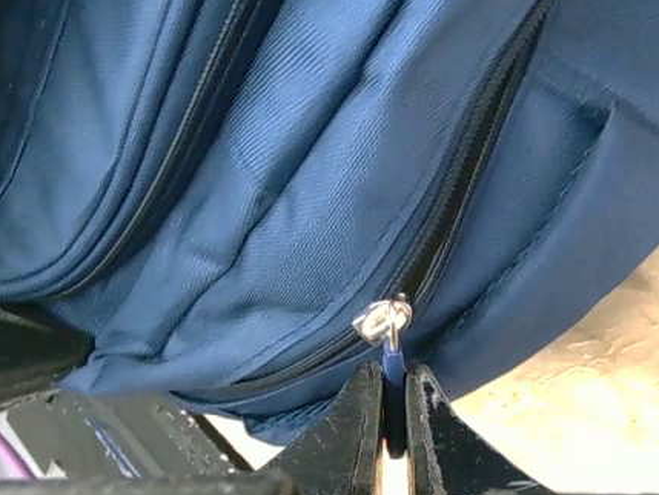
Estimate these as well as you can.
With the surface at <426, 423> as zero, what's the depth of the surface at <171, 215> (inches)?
approximately 2.5in
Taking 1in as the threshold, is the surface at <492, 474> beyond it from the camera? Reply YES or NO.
YES
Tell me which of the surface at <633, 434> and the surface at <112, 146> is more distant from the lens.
the surface at <633, 434>
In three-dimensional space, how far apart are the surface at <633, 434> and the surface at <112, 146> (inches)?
approximately 7.5in
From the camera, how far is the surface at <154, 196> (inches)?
approximately 6.1in
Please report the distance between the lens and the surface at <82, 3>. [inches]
approximately 5.9in
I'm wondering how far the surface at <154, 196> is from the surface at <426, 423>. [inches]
approximately 3.6in
